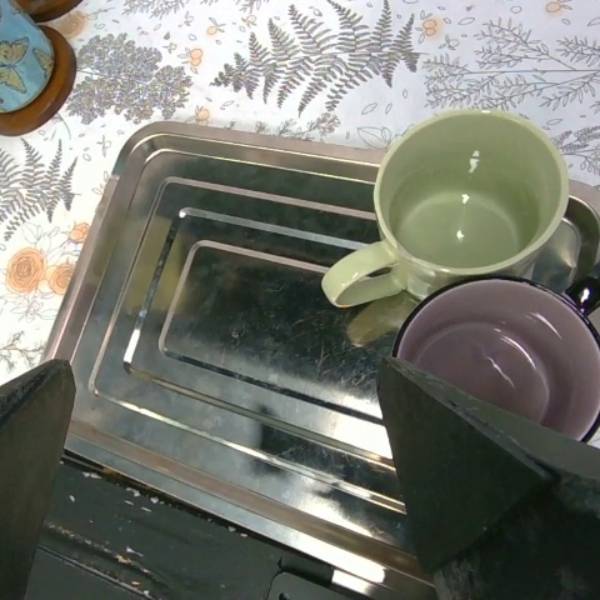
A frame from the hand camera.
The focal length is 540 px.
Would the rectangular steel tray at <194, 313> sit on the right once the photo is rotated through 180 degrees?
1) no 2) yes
2)

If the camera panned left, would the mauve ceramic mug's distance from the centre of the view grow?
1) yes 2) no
1)

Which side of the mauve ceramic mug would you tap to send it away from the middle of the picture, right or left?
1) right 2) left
2)

